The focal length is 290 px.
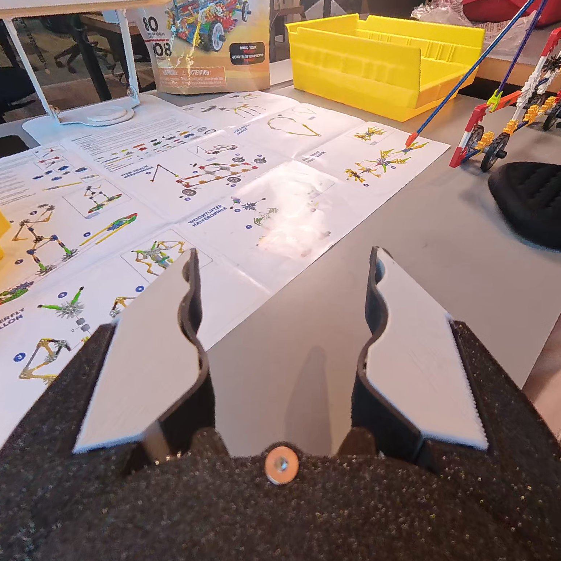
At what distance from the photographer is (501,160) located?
1.273ft

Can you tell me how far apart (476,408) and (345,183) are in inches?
13.07

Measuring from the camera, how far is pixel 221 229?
0.302 meters

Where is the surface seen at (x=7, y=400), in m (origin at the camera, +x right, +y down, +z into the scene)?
(-0.170, 0.075, 0.190)

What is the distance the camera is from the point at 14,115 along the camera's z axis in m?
2.161

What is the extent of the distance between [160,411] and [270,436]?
12.4 cm

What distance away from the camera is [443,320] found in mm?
89

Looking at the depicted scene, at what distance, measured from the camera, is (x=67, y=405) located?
67 millimetres

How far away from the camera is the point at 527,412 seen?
6.3cm

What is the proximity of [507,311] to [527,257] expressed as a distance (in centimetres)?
7.8

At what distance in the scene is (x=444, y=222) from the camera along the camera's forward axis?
302 millimetres

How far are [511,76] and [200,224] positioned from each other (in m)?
0.620

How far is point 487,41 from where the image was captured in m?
0.529

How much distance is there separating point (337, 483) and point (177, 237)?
0.281 m

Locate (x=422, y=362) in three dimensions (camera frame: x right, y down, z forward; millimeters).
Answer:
(37, 21, 76)

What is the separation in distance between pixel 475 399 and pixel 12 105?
2.365 meters

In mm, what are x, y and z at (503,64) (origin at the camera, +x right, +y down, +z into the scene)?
(400, -388, 509)

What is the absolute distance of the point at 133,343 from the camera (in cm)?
8.3
